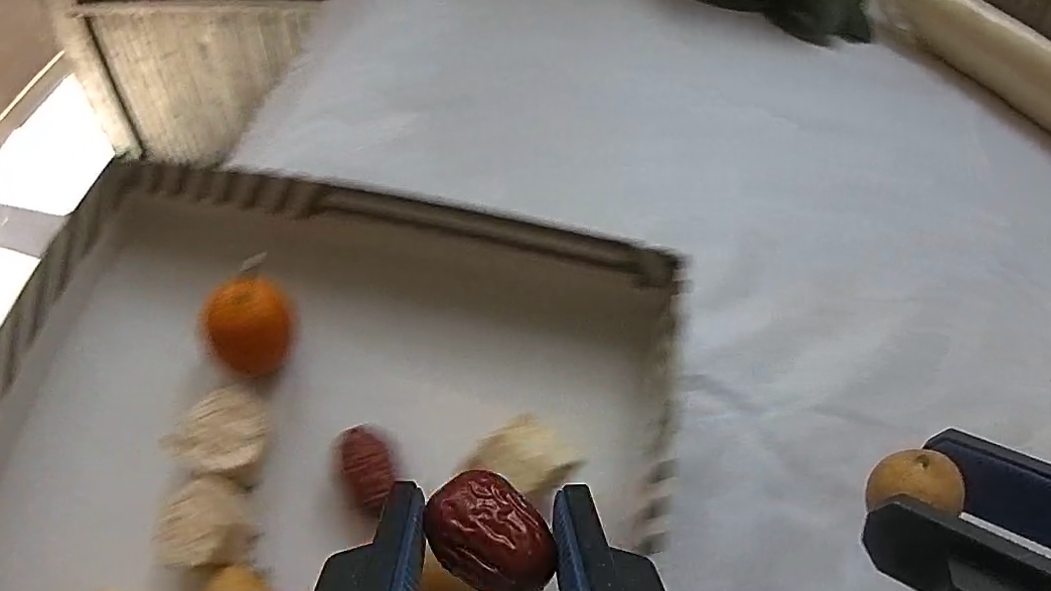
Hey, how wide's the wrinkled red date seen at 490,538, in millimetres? 27 millimetres
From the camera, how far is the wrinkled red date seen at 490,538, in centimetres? 11.1 centimetres
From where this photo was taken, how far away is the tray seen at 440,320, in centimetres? 21.3 centimetres
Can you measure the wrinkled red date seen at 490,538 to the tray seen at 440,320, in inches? 4.5 inches
